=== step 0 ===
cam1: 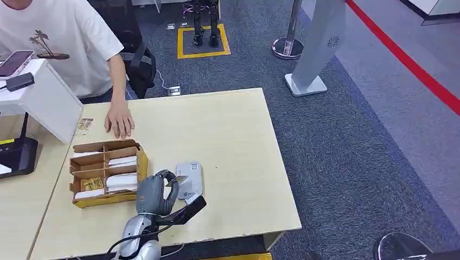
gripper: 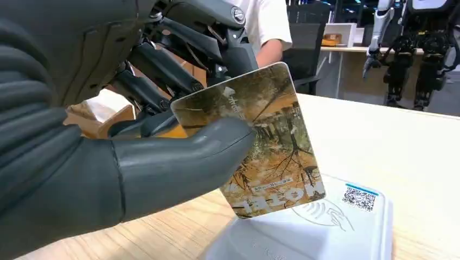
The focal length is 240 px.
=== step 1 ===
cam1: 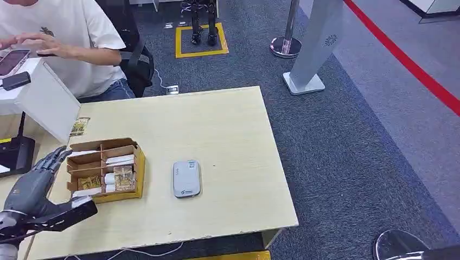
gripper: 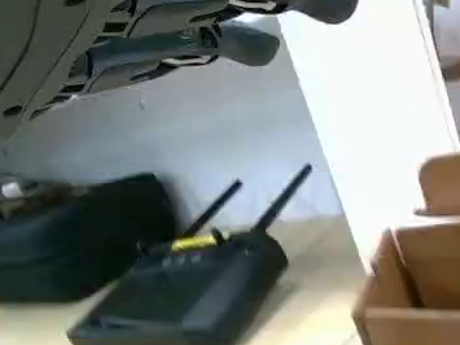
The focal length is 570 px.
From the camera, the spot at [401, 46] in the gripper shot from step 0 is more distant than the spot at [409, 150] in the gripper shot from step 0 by 1.33 m.
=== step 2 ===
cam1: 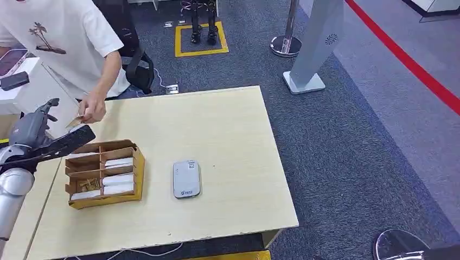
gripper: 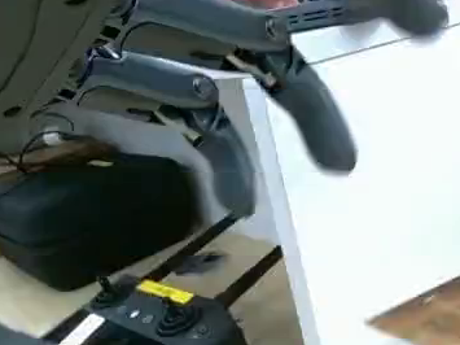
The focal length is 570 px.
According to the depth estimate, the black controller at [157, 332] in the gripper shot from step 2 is 0.42 m from the camera.
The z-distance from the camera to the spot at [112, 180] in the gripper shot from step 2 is 0.71 m.
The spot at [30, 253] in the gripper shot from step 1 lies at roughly 0.73 m from the camera.
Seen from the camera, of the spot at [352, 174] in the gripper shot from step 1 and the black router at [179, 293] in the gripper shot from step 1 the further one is the black router at [179, 293] in the gripper shot from step 1.
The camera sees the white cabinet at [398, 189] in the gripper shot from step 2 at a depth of 0.33 m.
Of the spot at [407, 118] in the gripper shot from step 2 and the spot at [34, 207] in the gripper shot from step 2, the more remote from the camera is the spot at [34, 207] in the gripper shot from step 2.
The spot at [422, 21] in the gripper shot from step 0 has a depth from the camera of 1.55 m.
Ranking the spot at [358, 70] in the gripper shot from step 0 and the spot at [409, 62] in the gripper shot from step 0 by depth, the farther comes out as the spot at [358, 70] in the gripper shot from step 0.
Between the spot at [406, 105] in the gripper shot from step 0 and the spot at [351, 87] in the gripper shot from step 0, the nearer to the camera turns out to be the spot at [406, 105] in the gripper shot from step 0.
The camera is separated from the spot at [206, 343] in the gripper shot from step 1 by 0.42 m.
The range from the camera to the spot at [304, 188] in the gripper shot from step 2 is 0.29 m.
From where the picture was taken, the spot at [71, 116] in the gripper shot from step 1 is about 0.91 m away.
